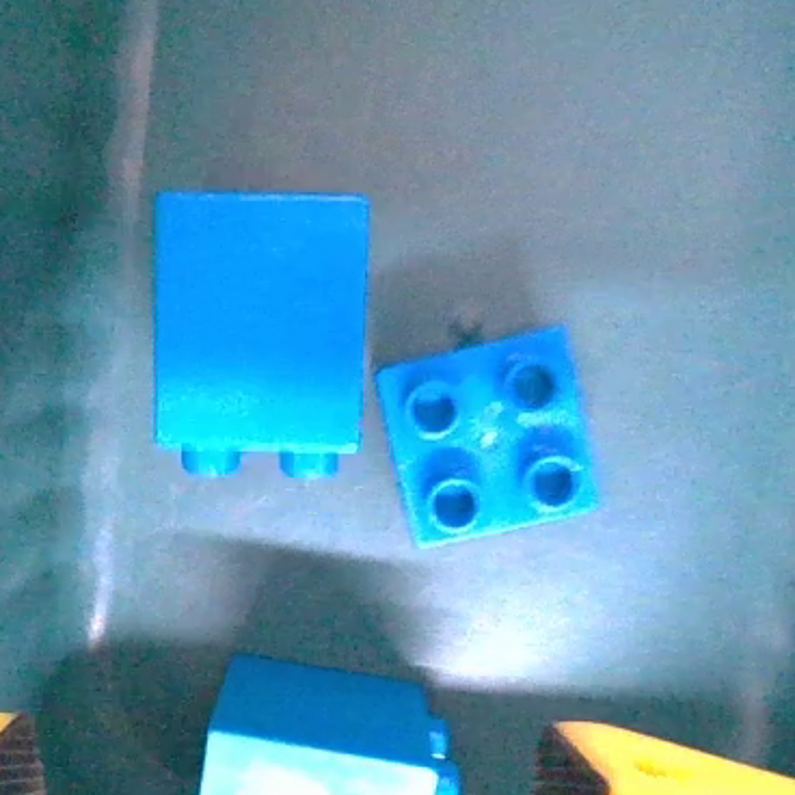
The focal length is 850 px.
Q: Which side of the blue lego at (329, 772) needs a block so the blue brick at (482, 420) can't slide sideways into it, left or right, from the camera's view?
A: Right
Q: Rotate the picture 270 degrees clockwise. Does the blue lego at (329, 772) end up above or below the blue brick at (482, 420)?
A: Below
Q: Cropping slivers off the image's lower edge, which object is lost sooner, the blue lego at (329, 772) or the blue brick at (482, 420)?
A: The blue lego
